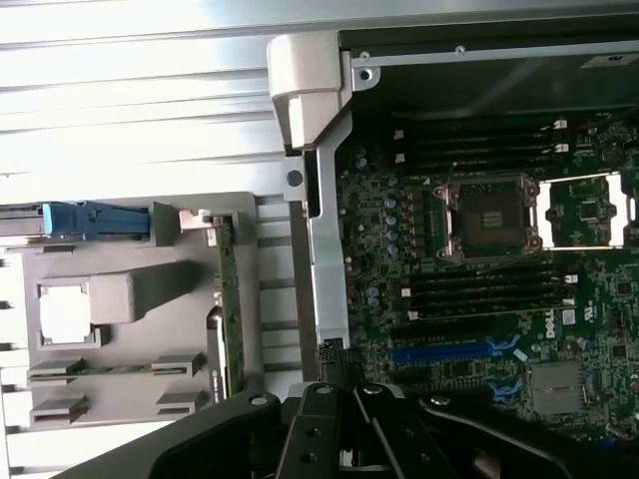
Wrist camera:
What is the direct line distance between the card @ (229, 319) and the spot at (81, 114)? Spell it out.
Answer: Twenty-five centimetres
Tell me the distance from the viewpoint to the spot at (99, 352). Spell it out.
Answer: Thirty-six centimetres
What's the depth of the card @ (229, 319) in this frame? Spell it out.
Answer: Thirty centimetres
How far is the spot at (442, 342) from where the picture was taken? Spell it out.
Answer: Thirty-six centimetres
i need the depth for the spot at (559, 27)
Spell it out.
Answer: Twenty centimetres
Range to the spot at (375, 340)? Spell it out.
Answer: Thirty-six centimetres
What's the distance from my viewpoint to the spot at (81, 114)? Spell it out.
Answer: Thirty-six centimetres
